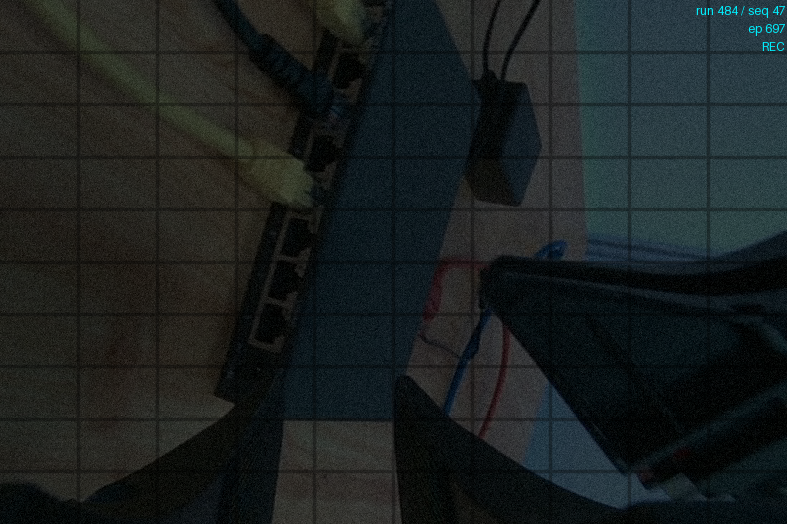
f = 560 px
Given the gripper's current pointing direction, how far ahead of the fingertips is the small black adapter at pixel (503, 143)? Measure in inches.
approximately 7.2 in

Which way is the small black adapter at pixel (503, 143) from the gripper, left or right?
right

